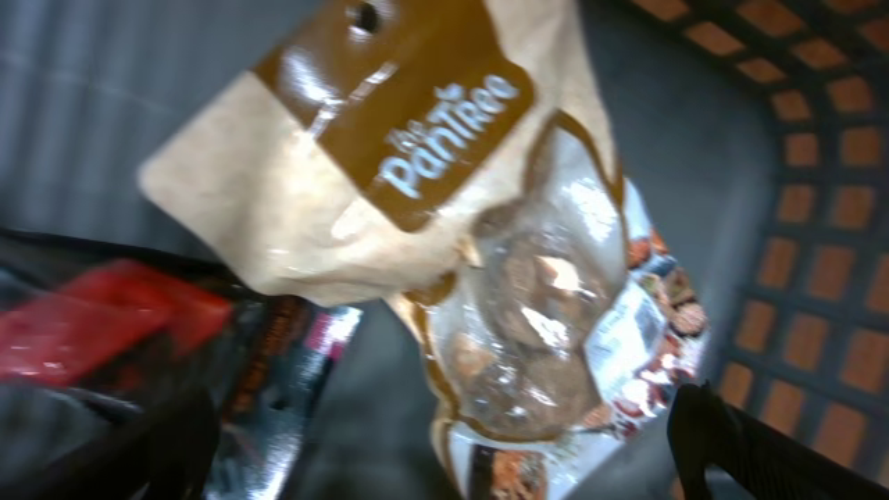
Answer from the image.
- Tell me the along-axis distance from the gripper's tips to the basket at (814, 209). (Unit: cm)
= 13.5
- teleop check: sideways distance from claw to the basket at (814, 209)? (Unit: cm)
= right: 18.1
